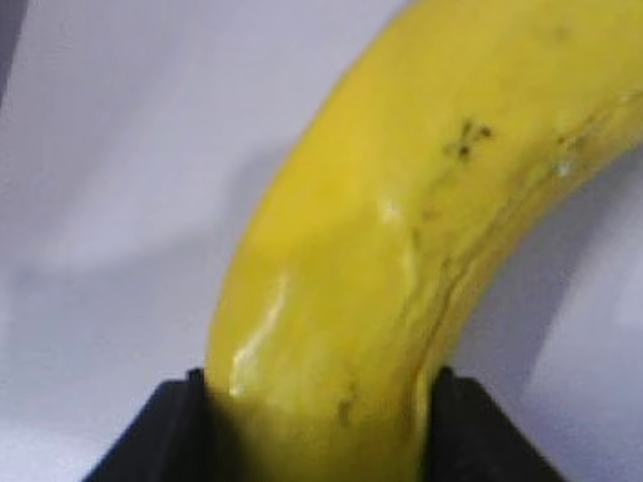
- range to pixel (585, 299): 0.14 m
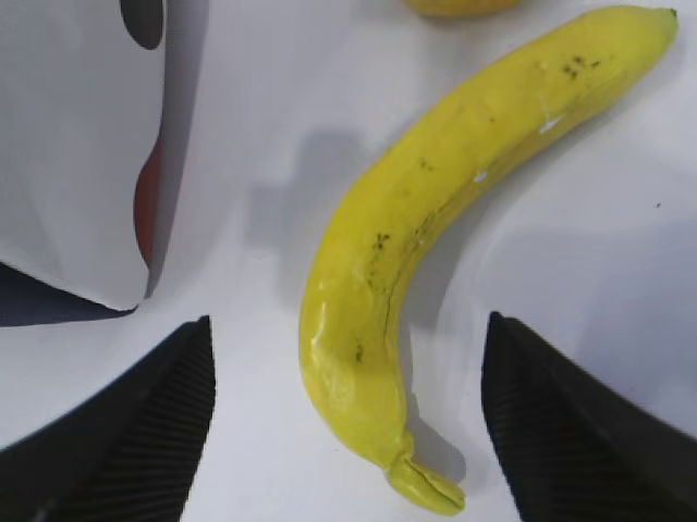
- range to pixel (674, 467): 0.07 m
